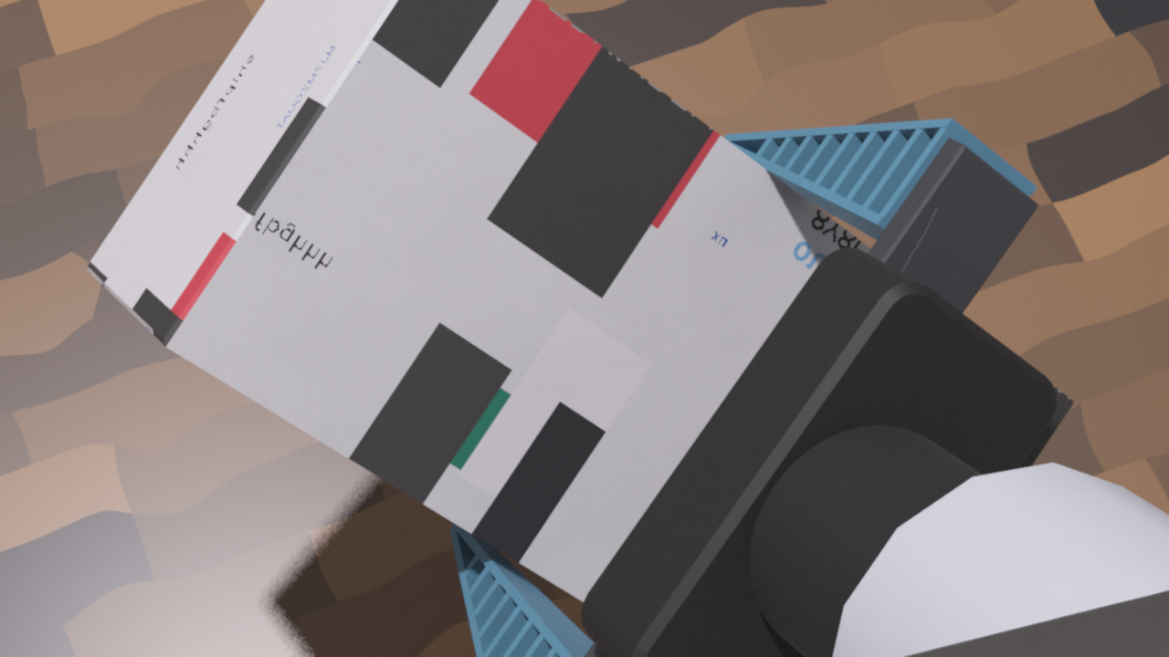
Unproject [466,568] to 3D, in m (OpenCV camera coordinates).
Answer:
(-0.023, 0.047, 0.512)

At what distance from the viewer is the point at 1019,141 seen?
68.5 cm

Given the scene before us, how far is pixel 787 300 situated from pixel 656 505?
0.083m

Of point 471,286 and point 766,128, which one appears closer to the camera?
point 471,286

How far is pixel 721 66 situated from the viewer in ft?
2.277

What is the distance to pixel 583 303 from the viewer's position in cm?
49.3

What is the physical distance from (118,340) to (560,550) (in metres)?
0.202

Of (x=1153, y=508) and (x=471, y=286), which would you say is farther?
(x=471, y=286)

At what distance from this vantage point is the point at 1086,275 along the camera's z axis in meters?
0.672

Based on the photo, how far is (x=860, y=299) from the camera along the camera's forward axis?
0.427 metres

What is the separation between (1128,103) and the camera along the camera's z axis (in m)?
0.689

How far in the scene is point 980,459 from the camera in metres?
0.438

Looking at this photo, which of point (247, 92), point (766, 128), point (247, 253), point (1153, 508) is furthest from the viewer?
point (766, 128)

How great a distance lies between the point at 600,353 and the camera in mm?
498

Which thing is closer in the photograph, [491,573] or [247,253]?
[247,253]

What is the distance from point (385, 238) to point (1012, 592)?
16.2 centimetres

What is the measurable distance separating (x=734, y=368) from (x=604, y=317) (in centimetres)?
3.1

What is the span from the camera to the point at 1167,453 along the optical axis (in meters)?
0.654

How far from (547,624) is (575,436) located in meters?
0.043

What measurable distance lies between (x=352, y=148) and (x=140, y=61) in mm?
245

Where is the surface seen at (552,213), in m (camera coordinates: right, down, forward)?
(-0.006, -0.021, 0.486)

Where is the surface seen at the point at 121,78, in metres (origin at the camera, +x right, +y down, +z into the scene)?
(-0.122, -0.066, 0.694)

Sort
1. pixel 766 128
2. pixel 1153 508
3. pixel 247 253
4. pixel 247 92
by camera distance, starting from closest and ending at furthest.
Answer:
1. pixel 1153 508
2. pixel 247 253
3. pixel 247 92
4. pixel 766 128
